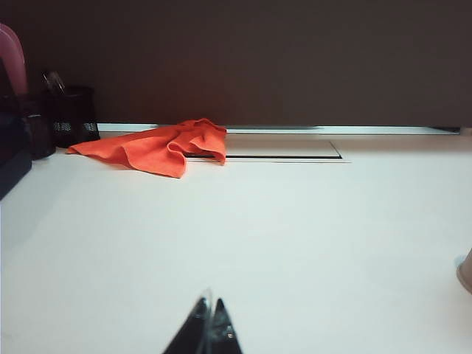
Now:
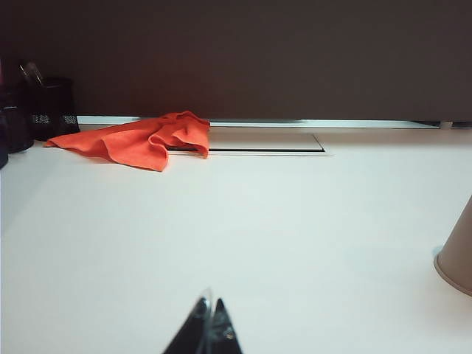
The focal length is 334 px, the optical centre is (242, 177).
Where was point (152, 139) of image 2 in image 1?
[170, 145]
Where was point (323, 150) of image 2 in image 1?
[340, 156]
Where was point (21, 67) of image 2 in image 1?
[45, 76]
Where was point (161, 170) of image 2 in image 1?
[179, 177]
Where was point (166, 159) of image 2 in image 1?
[184, 166]
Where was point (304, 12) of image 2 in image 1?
[321, 20]
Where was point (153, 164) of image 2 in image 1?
[171, 170]
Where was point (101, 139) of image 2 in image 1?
[121, 146]
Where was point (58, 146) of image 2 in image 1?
[79, 153]
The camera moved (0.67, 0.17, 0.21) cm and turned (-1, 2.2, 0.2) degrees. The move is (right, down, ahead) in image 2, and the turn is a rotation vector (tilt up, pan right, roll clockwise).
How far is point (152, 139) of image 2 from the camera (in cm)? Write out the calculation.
Match in image 1: (170, 145)
Lens distortion: small
With the camera's turn undone = (170, 145) rotated by (1, -2.2, -0.2) degrees = (156, 139)
Parallax in x = 156 − 152 = 4 px, too small to triangulate
Estimated depth ≈ 57.8 cm
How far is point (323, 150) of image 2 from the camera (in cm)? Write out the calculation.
Match in image 1: (340, 156)
Lens distortion: small
With the camera's turn undone = (340, 156) rotated by (1, -2.2, -0.2) degrees = (326, 150)
Parallax in x = 326 − 323 = 3 px, too small to triangulate
Estimated depth ≈ 62.3 cm
